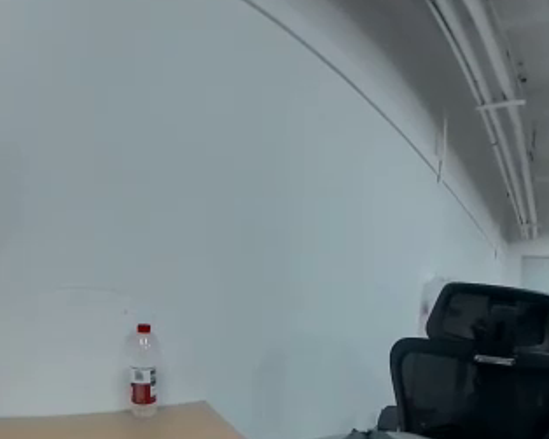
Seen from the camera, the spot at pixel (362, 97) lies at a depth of 137.6 cm.
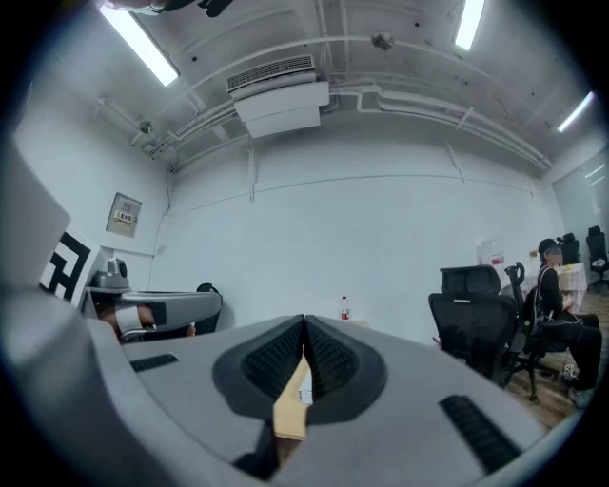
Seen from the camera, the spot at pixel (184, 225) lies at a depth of 171.8 cm.
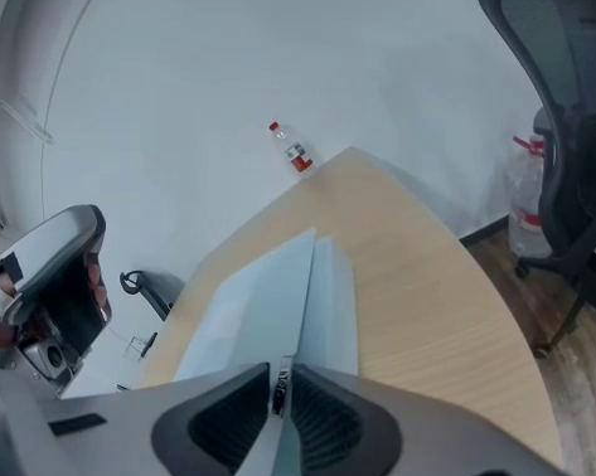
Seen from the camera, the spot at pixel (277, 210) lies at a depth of 66.8 cm.
